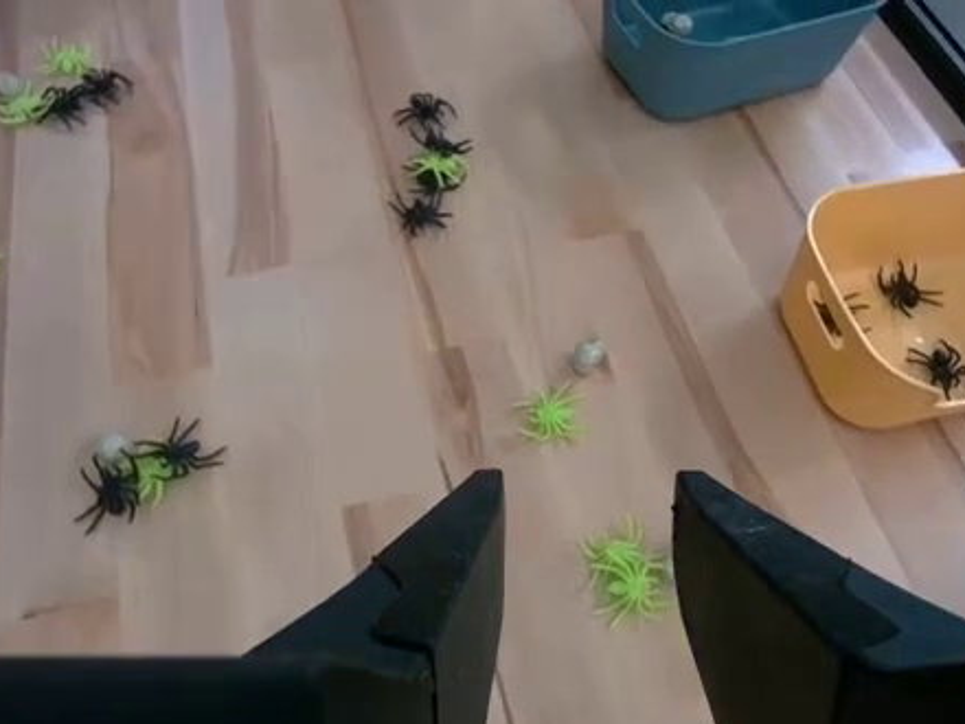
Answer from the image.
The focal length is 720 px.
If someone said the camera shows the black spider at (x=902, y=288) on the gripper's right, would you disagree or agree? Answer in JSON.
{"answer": "agree"}
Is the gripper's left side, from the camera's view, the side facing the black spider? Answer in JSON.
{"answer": "no"}
